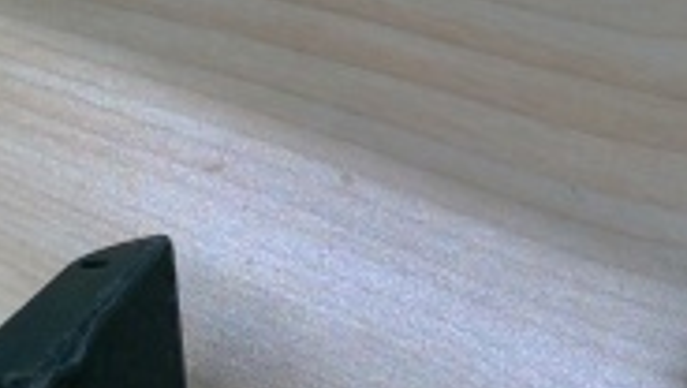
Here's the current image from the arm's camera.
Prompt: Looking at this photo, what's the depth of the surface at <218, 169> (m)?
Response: 0.123 metres.

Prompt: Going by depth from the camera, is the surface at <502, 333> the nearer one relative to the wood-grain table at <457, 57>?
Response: Yes.

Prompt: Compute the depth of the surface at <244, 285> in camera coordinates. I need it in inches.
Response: 4.4 inches.

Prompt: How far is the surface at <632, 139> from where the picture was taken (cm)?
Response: 12.2 centimetres.

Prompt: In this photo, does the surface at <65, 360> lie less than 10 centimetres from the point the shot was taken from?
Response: Yes.

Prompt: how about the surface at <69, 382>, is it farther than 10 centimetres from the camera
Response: No.

